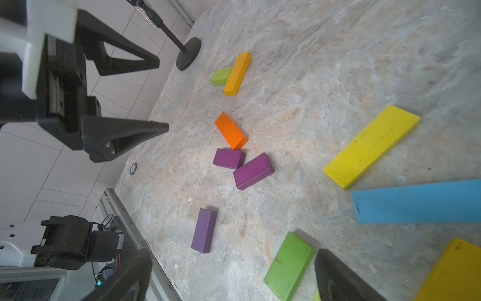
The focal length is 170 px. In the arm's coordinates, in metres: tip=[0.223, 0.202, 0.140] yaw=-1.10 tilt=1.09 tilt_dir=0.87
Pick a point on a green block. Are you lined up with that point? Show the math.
Green block: at (291, 260)
Where the gripper would land, going straight down: (301, 257)
Error right in the image ~ -0.010 m
Error up in the image ~ -0.003 m
Image right, in the arm's axes = (cos(yaw), sin(yaw)) = (cos(-1.10), sin(-1.10)) = (0.454, -0.891)
Image up, in the arm's axes = (-sin(yaw), cos(yaw)) = (0.891, 0.454)
Move = error right * image right + error up * image up = -0.010 * (0.454, -0.891) + (-0.003) * (0.891, 0.454) = (-0.007, 0.008) m
New position = tip + move = (0.223, 0.202) + (-0.007, 0.008) = (0.216, 0.210) m
Distance to move = sqrt((-0.007)**2 + 0.008**2) = 0.011 m
Lined up (within 0.02 m)? 0.011 < 0.02, so yes
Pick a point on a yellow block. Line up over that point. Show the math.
Yellow block: at (393, 123)
Where the gripper would land, going straight down: (301, 257)
Error right in the image ~ 0.112 m
Error up in the image ~ 0.110 m
Image right, in the arm's axes = (cos(yaw), sin(yaw)) = (cos(-1.10), sin(-1.10)) = (0.454, -0.891)
Image up, in the arm's axes = (-sin(yaw), cos(yaw)) = (0.891, 0.454)
Move = error right * image right + error up * image up = 0.112 * (0.454, -0.891) + 0.110 * (0.891, 0.454) = (0.149, -0.050) m
New position = tip + move = (0.223, 0.202) + (0.149, -0.050) = (0.372, 0.152) m
Distance to move = sqrt(0.149**2 + (-0.050)**2) = 0.157 m
Lined up before the move (within 0.02 m)? 0.157 >= 0.02, so no
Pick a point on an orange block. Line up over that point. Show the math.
Orange block: at (236, 139)
Where the gripper would land, going straight down: (301, 257)
Error right in the image ~ -0.080 m
Error up in the image ~ 0.169 m
Image right, in the arm's axes = (cos(yaw), sin(yaw)) = (cos(-1.10), sin(-1.10)) = (0.454, -0.891)
Image up, in the arm's axes = (-sin(yaw), cos(yaw)) = (0.891, 0.454)
Move = error right * image right + error up * image up = -0.080 * (0.454, -0.891) + 0.169 * (0.891, 0.454) = (0.114, 0.148) m
New position = tip + move = (0.223, 0.202) + (0.114, 0.148) = (0.337, 0.350) m
Distance to move = sqrt(0.114**2 + 0.148**2) = 0.187 m
Lined up before the move (within 0.02 m)? 0.187 >= 0.02, so no
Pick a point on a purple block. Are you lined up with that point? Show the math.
Purple block: at (258, 168)
Where the gripper would land, going straight down: (301, 257)
Error right in the image ~ -0.042 m
Error up in the image ~ 0.107 m
Image right, in the arm's axes = (cos(yaw), sin(yaw)) = (cos(-1.10), sin(-1.10)) = (0.454, -0.891)
Image up, in the arm's axes = (-sin(yaw), cos(yaw)) = (0.891, 0.454)
Move = error right * image right + error up * image up = -0.042 * (0.454, -0.891) + 0.107 * (0.891, 0.454) = (0.076, 0.086) m
New position = tip + move = (0.223, 0.202) + (0.076, 0.086) = (0.299, 0.288) m
Distance to move = sqrt(0.076**2 + 0.086**2) = 0.115 m
Lined up (within 0.02 m)? 0.115 >= 0.02, so no
